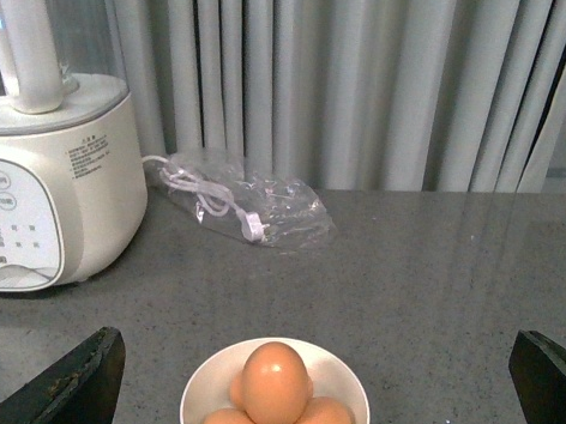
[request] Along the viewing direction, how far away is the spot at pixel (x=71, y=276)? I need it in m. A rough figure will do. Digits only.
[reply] 0.44
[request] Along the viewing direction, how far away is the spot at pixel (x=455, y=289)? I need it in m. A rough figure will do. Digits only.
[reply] 0.49
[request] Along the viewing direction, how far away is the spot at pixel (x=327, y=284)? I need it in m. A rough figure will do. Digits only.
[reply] 0.49
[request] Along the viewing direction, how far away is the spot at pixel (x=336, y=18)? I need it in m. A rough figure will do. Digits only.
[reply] 0.61
